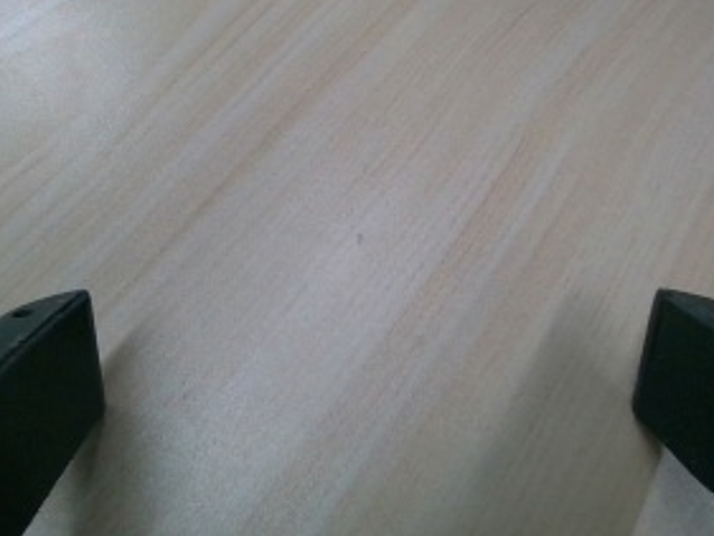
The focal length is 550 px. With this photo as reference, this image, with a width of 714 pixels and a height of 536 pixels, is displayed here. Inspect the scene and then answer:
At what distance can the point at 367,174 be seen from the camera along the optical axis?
122 mm

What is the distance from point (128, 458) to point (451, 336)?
0.061 meters

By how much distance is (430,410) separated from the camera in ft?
0.321

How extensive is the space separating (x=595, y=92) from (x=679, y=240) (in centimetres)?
4.1

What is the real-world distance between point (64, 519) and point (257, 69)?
105 mm

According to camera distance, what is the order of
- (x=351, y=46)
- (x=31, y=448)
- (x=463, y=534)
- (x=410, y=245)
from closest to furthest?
1. (x=31, y=448)
2. (x=463, y=534)
3. (x=410, y=245)
4. (x=351, y=46)

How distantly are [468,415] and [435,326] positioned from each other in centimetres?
1.7

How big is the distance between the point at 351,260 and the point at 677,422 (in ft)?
0.197

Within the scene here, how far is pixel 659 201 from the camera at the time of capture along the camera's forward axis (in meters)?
0.122

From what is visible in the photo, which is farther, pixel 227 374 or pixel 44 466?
pixel 227 374

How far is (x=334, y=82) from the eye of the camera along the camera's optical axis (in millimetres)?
133

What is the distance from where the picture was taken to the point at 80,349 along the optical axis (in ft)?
0.253

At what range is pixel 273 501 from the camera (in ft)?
0.294

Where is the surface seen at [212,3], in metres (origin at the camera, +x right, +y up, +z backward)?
(-0.039, 0.070, -0.144)

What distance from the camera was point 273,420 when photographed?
9.6 centimetres

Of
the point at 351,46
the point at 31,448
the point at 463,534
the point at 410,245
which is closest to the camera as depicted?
the point at 31,448

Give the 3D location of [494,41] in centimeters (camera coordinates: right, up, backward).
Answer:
(3.4, 5.7, -14.2)

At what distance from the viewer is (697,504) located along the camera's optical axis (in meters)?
0.094

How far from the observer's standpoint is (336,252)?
0.368ft

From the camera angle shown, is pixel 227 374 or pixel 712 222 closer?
pixel 227 374

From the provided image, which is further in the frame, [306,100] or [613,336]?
[306,100]

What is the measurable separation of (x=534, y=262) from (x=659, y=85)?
6.2 cm

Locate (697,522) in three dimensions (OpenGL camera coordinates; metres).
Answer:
(0.055, -0.041, -0.093)
